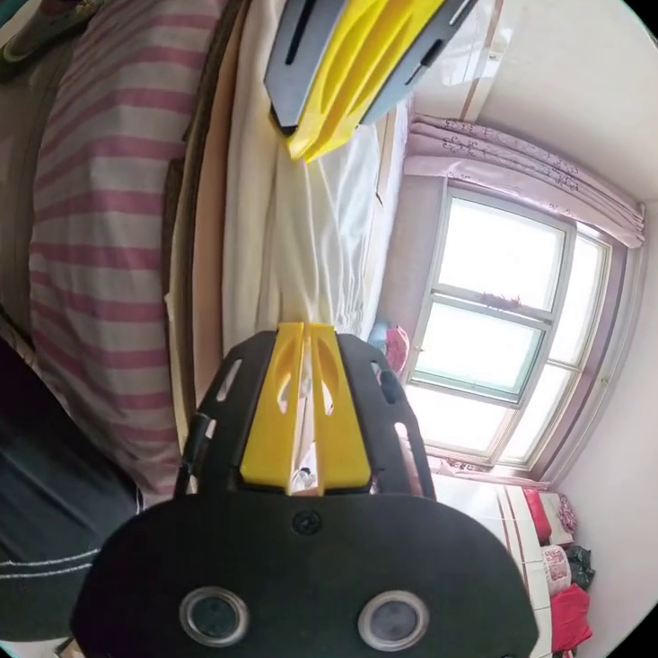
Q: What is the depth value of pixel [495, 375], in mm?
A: Around 2864 mm.
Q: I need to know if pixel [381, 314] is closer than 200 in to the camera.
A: yes
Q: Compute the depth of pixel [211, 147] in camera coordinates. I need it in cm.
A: Maybe 16.1 cm.
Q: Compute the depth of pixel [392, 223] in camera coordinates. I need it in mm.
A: 2258 mm or so.
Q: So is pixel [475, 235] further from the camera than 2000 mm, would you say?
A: yes
